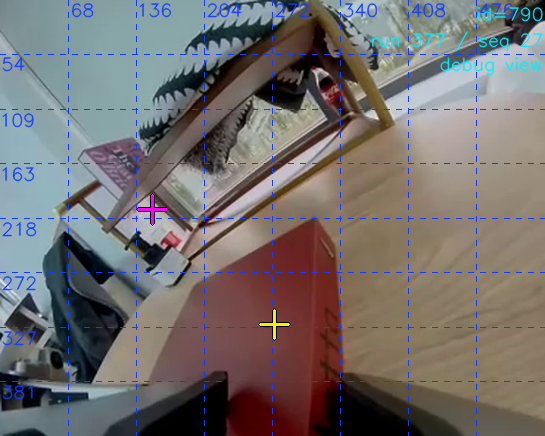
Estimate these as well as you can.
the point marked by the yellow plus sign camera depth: 4.2 in
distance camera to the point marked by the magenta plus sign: 39.1 in
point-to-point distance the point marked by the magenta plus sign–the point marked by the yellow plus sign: 41.6 in
